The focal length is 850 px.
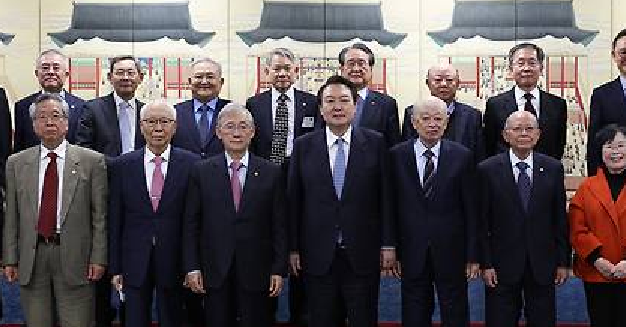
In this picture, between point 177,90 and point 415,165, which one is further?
point 177,90

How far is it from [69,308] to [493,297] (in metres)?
2.14

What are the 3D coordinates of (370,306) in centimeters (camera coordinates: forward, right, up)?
(426, 29, -72)

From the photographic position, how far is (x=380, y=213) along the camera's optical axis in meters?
4.25

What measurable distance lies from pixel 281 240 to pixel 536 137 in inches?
54.8

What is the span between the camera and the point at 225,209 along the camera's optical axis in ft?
13.5

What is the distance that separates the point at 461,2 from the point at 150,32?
2538 millimetres

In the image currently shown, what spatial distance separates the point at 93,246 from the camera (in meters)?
4.24

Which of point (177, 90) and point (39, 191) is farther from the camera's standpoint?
point (177, 90)

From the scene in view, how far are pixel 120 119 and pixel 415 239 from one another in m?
1.94

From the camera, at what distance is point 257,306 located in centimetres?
418

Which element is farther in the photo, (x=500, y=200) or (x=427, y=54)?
(x=427, y=54)

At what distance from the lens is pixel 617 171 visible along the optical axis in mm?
4330

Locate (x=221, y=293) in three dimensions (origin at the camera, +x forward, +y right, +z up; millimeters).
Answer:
(4164, -448, -636)

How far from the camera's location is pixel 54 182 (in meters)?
4.22

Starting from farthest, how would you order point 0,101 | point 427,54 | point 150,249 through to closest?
1. point 427,54
2. point 0,101
3. point 150,249

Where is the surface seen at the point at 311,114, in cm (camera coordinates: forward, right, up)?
(498, -1, 28)

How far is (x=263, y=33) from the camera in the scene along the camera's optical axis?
6.99 meters

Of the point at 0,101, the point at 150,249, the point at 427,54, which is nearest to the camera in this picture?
the point at 150,249

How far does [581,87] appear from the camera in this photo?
273 inches

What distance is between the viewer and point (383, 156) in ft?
13.9

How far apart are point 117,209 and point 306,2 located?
3301mm

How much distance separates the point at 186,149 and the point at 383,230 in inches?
51.3
